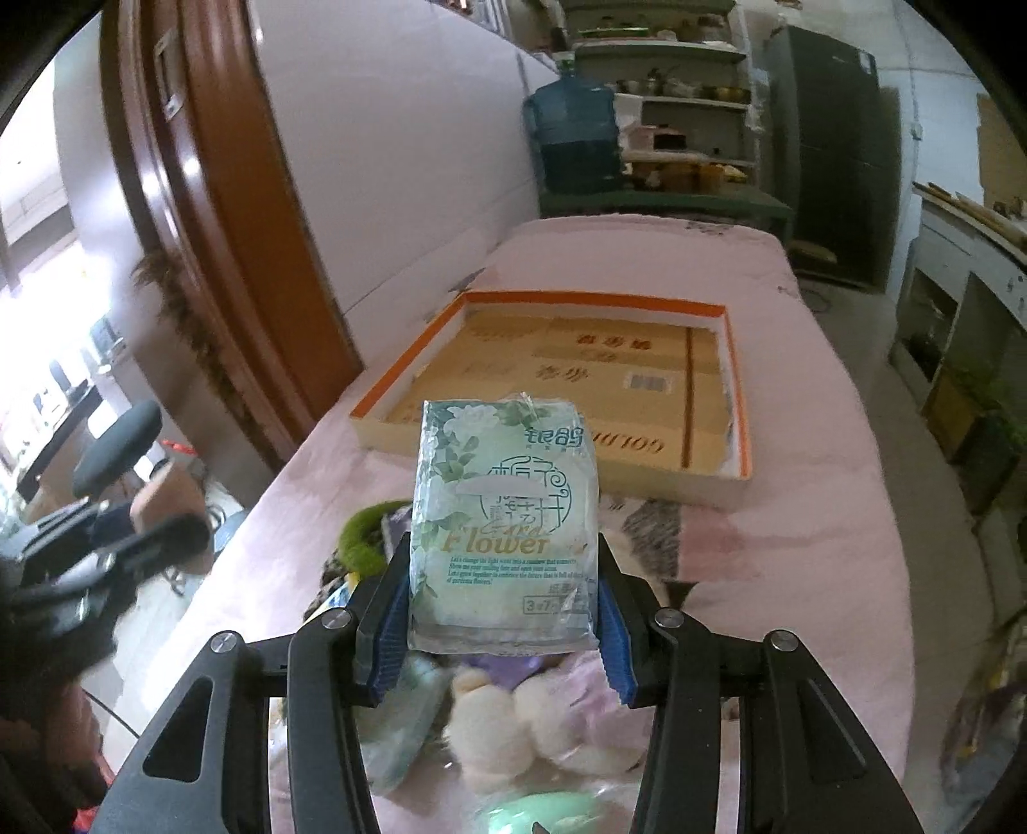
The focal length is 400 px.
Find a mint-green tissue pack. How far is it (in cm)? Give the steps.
Pixel: (504, 531)
Opposite edges: (412, 524), (597, 525)
Apparent size = √((597 − 412)² + (525 − 524)²) = 185 px
True size ≈ 5.0 cm
Distance from the camera = focal length × true size ÷ apparent size = 400 × 5.0 ÷ 185 = 10.8 cm
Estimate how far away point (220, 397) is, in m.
0.44
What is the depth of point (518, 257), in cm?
62.4
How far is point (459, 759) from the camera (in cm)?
12.6
